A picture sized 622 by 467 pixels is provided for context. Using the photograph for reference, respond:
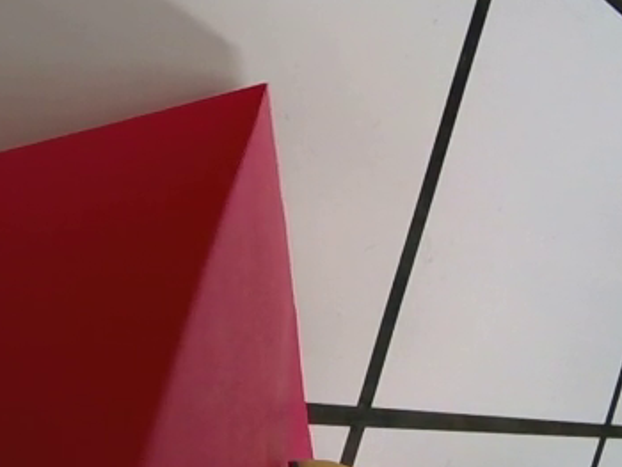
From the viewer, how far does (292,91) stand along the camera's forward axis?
10.9 centimetres

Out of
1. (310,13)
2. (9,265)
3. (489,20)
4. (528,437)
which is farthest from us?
(528,437)

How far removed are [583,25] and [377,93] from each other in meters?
0.062

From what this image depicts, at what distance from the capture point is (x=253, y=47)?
0.103 m

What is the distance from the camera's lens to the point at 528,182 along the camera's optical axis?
15.3 cm

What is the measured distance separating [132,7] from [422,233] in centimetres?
6.9

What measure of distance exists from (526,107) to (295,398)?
0.078m

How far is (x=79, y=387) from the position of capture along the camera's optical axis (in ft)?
0.276

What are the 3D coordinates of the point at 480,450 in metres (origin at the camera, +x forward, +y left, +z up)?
(0.162, -0.039, -0.049)

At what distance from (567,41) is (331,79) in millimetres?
66

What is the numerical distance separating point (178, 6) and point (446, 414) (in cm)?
10.1

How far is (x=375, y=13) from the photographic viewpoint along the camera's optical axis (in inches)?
4.59

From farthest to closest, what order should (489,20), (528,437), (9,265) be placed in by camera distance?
1. (528,437)
2. (489,20)
3. (9,265)

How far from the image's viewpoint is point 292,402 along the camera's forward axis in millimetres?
113

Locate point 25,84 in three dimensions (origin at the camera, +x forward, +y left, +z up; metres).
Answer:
(0.084, 0.035, 0.018)

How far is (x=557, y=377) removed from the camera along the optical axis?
0.177m

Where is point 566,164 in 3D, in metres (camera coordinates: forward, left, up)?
(0.161, -0.057, 0.016)

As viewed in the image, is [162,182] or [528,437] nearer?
[162,182]

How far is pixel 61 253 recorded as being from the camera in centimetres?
8.1

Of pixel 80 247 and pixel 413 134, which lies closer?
pixel 80 247

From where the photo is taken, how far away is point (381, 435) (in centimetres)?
13.9
